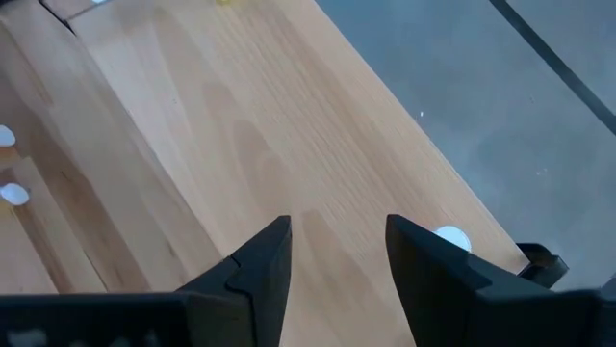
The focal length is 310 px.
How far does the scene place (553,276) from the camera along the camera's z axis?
220 millimetres

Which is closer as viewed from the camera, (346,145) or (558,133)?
(346,145)

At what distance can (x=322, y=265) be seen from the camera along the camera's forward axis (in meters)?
0.24

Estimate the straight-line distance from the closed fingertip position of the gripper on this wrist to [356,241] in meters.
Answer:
0.15

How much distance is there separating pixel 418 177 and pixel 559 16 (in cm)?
185.4

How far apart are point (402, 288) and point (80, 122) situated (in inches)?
18.32

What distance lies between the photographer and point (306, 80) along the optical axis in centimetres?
27.7

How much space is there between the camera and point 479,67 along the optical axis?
1.43 metres

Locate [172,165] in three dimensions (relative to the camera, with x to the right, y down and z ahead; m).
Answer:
(-0.115, -0.007, 0.251)

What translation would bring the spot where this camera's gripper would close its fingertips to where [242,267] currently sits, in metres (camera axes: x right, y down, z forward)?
(-0.026, 0.002, -0.041)

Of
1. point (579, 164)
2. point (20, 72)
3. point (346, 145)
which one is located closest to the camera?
point (346, 145)

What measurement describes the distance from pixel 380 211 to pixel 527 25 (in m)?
1.75

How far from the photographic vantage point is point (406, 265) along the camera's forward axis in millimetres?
88

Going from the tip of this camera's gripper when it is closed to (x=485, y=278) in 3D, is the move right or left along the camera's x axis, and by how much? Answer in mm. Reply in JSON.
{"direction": "right", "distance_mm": 24}

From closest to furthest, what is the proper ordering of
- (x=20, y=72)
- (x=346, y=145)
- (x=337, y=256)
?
(x=337, y=256) → (x=346, y=145) → (x=20, y=72)

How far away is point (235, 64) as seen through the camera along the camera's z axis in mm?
275

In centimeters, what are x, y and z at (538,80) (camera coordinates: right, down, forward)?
(104.3, -43.3, 143.5)

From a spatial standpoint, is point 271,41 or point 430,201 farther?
point 271,41

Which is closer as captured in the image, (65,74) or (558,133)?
(65,74)

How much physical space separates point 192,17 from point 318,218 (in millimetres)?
214

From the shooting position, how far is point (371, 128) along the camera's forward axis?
271mm

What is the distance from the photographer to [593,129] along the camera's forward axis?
139.6 cm

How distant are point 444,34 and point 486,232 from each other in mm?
1473

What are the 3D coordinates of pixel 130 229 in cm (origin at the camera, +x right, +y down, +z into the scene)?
(-22.4, 6.9, 37.7)

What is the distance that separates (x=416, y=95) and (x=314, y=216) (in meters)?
1.27

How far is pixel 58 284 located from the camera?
358 mm

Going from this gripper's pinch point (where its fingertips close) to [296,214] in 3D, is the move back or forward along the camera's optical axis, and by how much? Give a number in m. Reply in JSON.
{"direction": "forward", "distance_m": 0.142}
